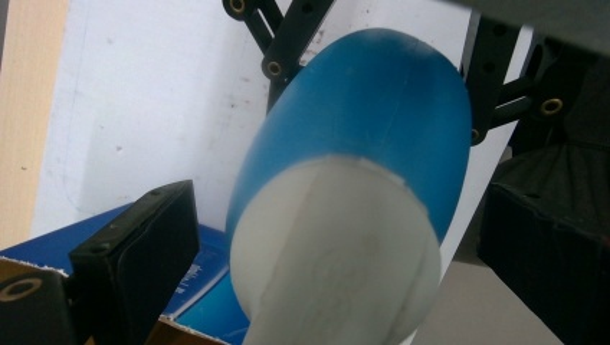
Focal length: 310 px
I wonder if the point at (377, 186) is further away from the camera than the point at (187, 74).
No.

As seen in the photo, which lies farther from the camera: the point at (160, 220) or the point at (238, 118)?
point at (238, 118)

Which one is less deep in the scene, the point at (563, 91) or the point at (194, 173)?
point at (563, 91)

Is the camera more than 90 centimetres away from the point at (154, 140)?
No.

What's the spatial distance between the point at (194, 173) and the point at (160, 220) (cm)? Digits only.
30.4

